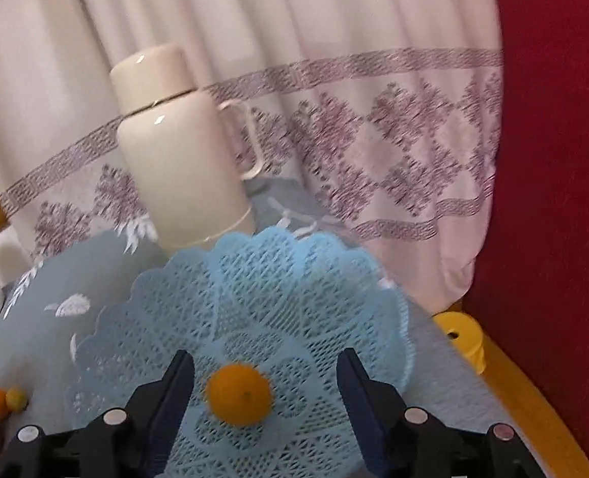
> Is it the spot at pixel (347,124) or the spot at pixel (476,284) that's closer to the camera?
spot at pixel (347,124)
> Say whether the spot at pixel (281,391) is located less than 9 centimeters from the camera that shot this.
nope
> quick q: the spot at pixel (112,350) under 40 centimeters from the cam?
yep
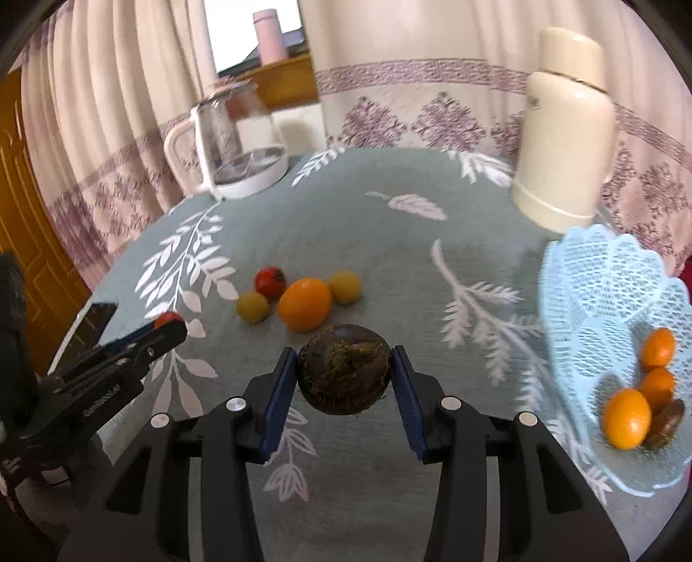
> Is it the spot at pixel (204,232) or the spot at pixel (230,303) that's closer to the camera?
spot at pixel (230,303)
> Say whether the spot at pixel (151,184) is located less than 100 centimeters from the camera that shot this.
yep
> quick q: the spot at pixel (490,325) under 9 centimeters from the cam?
nope
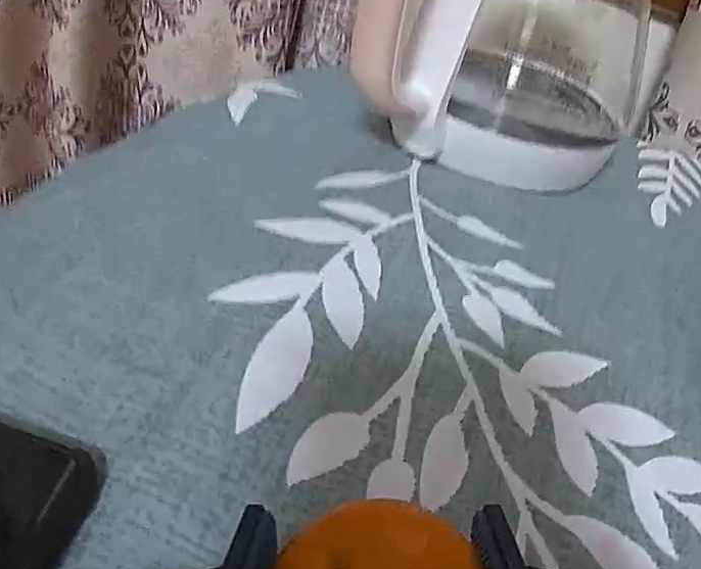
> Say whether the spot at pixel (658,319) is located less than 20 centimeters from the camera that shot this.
nope
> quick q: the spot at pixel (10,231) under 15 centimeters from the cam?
nope
